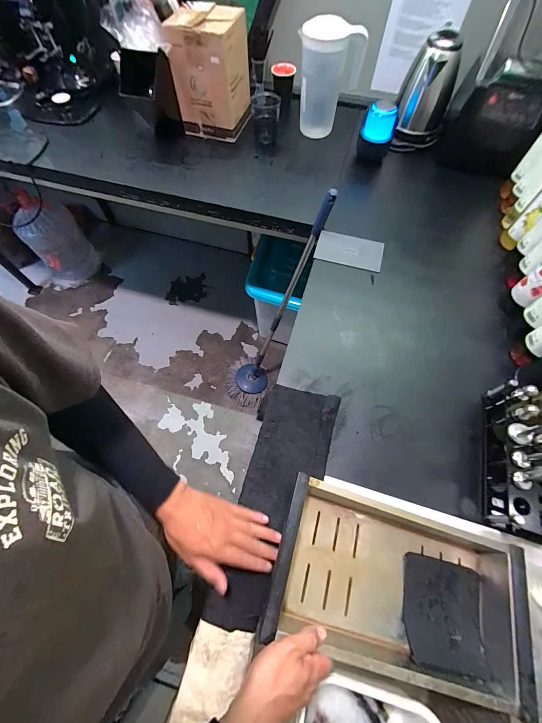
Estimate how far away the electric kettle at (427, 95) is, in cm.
89.5
